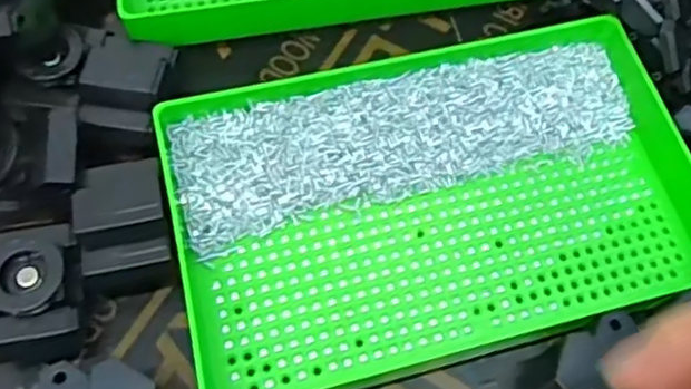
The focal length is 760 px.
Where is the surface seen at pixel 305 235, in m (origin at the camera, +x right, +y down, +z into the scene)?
(-0.019, 0.019, 0.363)

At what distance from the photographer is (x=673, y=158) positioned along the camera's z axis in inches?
14.43

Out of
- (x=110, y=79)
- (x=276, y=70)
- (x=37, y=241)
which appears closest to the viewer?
(x=37, y=241)

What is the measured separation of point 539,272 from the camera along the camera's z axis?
1.183 ft

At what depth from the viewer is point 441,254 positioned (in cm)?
36.3

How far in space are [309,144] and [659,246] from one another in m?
0.179

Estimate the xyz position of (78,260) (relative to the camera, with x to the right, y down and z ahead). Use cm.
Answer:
(-11.7, 2.8, 34.1)

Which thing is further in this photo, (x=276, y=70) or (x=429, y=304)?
(x=276, y=70)

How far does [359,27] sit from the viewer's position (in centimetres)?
43.3

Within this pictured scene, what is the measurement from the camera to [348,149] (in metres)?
0.371

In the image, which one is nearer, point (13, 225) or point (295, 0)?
point (13, 225)

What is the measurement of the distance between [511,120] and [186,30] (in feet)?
0.587

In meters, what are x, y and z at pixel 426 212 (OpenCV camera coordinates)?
(0.040, 0.008, 0.370)

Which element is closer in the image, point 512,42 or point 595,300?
point 595,300

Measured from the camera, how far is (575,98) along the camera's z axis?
389mm

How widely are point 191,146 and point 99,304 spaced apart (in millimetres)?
85

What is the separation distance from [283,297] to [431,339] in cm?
7.0

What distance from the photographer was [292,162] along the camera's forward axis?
36.7 centimetres

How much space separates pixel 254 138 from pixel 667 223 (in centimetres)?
20.8

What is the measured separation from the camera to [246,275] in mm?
355

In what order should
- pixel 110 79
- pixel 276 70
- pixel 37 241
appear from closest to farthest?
pixel 37 241 → pixel 110 79 → pixel 276 70

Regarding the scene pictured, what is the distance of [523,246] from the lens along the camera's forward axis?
1.196ft

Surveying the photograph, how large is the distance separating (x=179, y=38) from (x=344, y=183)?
0.123 meters
